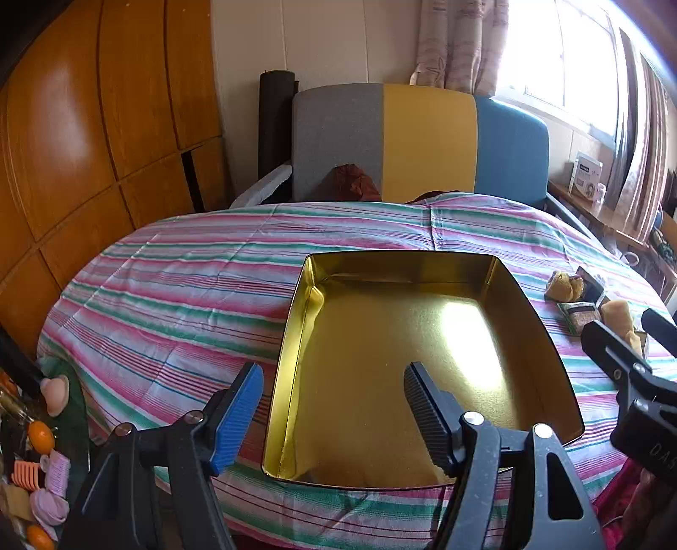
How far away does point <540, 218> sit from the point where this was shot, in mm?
About 449mm
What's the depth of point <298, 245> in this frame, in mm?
About 461mm
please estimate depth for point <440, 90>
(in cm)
About 73cm
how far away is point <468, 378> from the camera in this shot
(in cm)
About 25cm
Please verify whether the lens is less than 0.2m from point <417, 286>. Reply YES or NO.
NO
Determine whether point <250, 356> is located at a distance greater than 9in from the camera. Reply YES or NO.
YES
